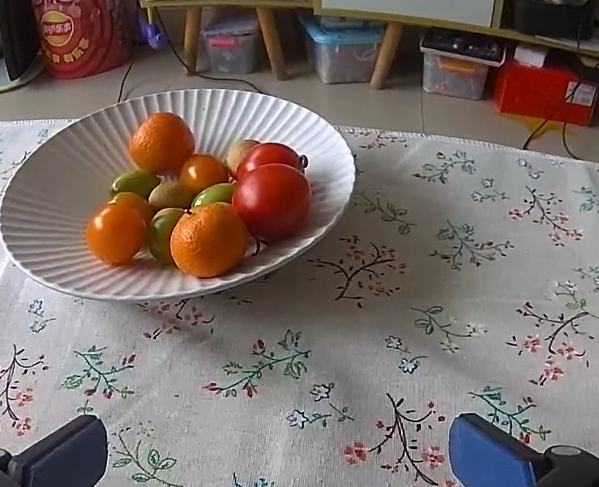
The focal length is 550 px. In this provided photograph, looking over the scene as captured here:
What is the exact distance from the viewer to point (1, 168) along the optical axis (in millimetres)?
399

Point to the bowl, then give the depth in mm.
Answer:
(46,224), 294 mm

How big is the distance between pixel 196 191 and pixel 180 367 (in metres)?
0.112

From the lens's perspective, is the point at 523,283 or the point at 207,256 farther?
the point at 523,283

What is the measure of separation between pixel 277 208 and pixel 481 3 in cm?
96.8

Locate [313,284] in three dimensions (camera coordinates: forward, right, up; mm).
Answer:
(294, 7, -22)

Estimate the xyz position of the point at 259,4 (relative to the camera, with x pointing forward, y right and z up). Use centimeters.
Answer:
(110.1, -8.0, 51.1)

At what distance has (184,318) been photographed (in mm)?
280

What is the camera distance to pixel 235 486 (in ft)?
0.687

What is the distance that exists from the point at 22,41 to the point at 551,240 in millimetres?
1347

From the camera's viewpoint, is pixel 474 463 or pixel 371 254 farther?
pixel 371 254

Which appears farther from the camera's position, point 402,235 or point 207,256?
point 402,235

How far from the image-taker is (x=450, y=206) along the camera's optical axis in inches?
13.95

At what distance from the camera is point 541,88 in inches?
43.32

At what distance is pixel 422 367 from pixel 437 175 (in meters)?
0.165

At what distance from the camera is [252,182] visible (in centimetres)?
27.0

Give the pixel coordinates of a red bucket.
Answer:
[75,16]

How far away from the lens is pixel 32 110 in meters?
1.188

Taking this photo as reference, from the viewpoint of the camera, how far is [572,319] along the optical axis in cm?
28.2
